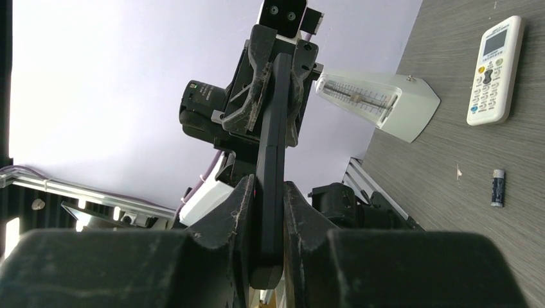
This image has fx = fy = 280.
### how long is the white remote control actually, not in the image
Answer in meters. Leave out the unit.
0.131

